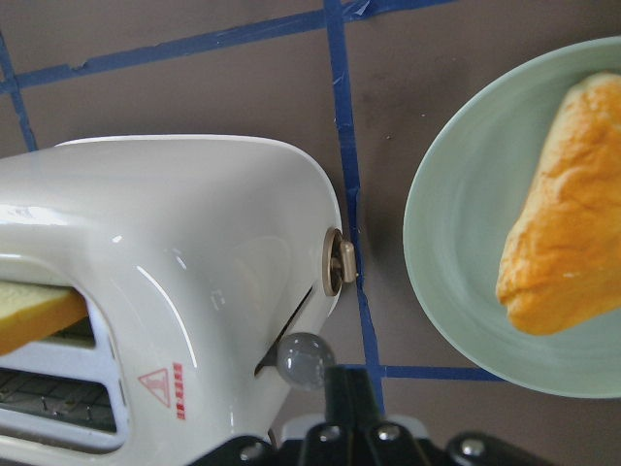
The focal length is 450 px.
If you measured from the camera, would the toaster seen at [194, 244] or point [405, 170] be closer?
toaster seen at [194, 244]

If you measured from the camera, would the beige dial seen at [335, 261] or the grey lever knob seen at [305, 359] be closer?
grey lever knob

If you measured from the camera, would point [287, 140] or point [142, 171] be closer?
point [142, 171]

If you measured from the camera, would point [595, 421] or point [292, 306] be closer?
point [292, 306]

